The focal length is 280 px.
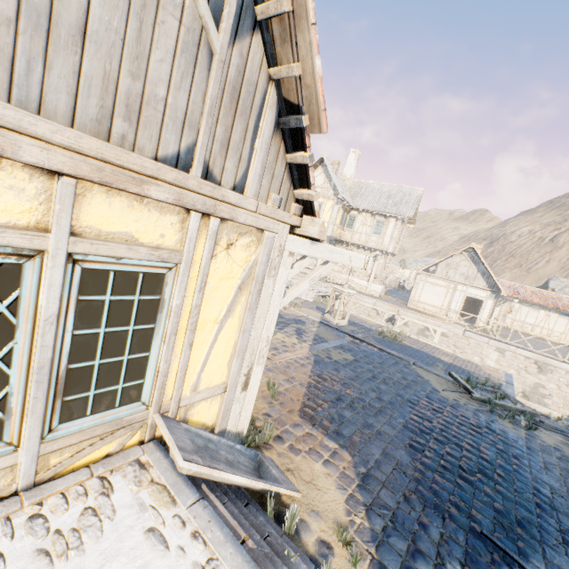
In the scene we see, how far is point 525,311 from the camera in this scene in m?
27.6

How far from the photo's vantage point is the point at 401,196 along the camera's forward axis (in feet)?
81.3

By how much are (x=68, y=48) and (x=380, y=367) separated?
28.1 feet

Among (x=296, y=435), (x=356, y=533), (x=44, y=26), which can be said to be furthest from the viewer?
(x=296, y=435)

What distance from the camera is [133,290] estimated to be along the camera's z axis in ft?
7.01

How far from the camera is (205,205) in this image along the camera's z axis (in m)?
2.33

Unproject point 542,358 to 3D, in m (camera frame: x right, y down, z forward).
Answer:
(15.65, 4.50, 17.23)

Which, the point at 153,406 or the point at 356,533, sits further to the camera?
the point at 356,533

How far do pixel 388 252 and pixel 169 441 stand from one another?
2498cm

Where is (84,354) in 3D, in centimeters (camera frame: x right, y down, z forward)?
(-141, 49, 201)

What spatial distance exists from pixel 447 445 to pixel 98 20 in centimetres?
694

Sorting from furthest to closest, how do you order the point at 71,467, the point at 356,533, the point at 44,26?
1. the point at 356,533
2. the point at 71,467
3. the point at 44,26

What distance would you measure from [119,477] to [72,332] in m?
1.23

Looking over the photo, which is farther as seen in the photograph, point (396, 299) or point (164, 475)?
point (396, 299)

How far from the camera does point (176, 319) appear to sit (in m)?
2.46

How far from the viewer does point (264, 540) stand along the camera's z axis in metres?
2.40

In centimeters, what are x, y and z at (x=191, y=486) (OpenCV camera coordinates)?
(-75, 162, 229)

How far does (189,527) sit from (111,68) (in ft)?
9.85

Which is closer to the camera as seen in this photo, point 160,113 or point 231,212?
point 160,113

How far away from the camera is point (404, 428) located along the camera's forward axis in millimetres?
5371

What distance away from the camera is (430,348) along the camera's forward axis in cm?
1211

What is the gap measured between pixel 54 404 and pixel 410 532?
152 inches

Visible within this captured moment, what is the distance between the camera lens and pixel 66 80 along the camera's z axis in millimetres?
1539
